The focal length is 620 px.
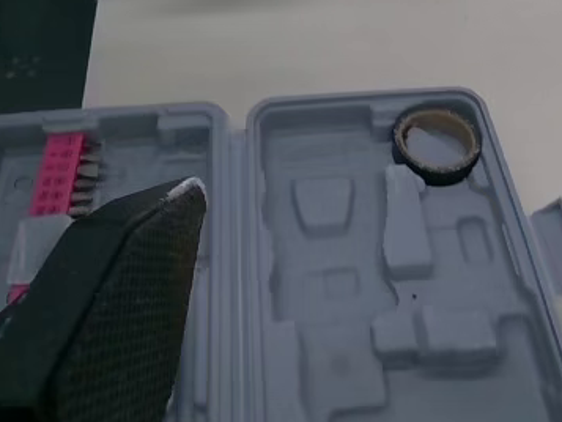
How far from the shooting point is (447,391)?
0.24 metres

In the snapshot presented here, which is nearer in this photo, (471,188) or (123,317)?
(123,317)

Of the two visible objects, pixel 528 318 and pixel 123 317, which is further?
pixel 528 318

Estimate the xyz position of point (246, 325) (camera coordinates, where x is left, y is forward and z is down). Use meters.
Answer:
(0.013, 0.251, 0.044)

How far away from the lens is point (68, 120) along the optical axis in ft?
0.99

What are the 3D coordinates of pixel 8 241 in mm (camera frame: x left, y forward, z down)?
(119, 293, 13)

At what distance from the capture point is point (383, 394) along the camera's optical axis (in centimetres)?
24.1

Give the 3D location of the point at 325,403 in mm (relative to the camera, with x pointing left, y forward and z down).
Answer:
(-17, 241, 73)

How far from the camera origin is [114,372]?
71 millimetres

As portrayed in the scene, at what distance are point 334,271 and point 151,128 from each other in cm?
11.5

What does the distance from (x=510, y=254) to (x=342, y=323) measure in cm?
8.1

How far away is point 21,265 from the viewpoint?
267 millimetres

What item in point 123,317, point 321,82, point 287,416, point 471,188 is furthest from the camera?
point 321,82

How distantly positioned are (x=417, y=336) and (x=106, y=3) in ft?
0.91

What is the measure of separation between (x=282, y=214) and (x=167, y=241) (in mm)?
200

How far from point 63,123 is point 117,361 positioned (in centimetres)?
25.3

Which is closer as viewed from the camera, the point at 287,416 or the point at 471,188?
the point at 287,416

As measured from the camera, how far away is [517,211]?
268 millimetres

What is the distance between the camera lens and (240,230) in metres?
0.27

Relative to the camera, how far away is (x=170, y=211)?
0.09 metres

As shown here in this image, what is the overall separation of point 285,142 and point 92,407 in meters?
0.25

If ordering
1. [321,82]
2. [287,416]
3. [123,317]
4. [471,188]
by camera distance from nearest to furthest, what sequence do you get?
[123,317] < [287,416] < [471,188] < [321,82]

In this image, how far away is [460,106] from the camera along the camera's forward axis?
0.30m
